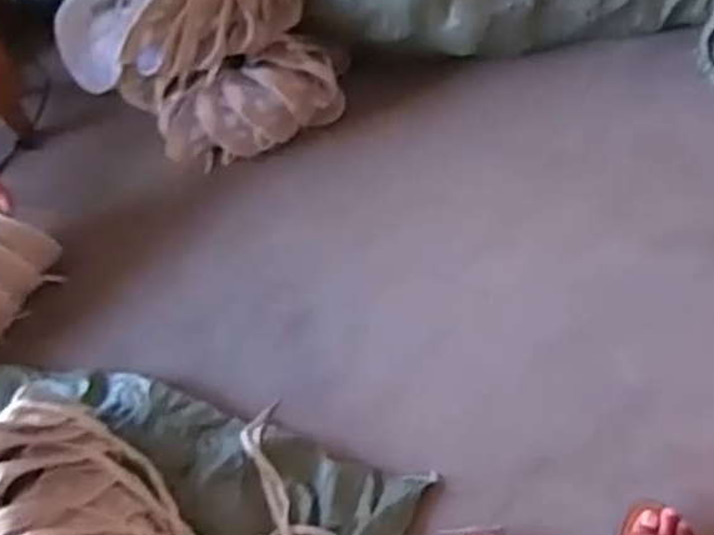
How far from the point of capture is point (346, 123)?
1692 millimetres

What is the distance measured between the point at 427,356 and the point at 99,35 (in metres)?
0.858

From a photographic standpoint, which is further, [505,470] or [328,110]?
[328,110]

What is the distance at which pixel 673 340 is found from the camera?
3.682 feet

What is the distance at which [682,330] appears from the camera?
1121 mm

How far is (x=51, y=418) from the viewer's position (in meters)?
1.149

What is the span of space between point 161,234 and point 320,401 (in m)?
0.548

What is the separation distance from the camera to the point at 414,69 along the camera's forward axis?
1.763 metres

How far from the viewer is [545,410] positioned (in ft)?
3.763

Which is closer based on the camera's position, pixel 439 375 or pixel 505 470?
pixel 505 470

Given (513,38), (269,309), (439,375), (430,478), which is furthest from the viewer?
(513,38)

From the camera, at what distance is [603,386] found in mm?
1129

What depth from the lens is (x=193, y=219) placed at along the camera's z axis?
1642 millimetres

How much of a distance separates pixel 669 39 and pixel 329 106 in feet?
2.583

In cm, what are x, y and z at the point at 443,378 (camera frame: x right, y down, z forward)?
(13.8, 16.8, 124.9)

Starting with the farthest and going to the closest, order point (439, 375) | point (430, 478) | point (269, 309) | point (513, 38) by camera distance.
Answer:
1. point (513, 38)
2. point (269, 309)
3. point (439, 375)
4. point (430, 478)

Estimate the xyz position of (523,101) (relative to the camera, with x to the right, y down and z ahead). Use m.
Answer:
(0.353, -0.353, 1.648)

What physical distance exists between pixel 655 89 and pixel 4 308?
125.1 cm

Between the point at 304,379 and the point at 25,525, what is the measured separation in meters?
0.432

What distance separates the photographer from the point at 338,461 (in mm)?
1109

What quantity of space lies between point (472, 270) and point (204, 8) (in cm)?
65.7

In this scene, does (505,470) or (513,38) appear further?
(513,38)

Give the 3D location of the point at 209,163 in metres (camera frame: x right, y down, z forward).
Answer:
(-0.272, -0.210, 1.660)
